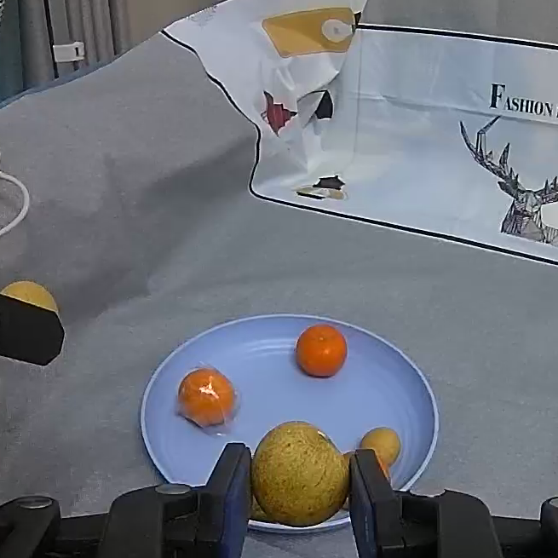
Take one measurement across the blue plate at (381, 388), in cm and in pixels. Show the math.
Actual size ~ 20.0 cm
Edge pixels: (143, 397), (435, 403)
Apparent size = sqrt((435 - 143)**2 + (403 - 397)**2) = 292 px
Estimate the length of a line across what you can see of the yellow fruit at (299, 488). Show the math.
Actual size ~ 2.3 cm
Edge pixels: (299, 422), (299, 526)
Apparent size = 526 - 422 = 104 px
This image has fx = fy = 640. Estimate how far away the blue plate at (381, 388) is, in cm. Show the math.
Depth = focal length * actual size / apparent size = 640 * 20.0 / 292 = 43.8 cm
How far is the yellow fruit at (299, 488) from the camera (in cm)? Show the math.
Depth = focal length * actual size / apparent size = 640 * 2.3 / 104 = 14.2 cm
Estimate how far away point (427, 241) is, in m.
0.643
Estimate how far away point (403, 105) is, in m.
0.745
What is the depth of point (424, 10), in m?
0.688
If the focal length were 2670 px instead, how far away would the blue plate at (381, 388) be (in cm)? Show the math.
Depth = focal length * actual size / apparent size = 2670 * 20.0 / 292 = 182.9 cm
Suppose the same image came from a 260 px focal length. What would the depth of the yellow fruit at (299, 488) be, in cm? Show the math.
Depth = focal length * actual size / apparent size = 260 * 2.3 / 104 = 5.8 cm
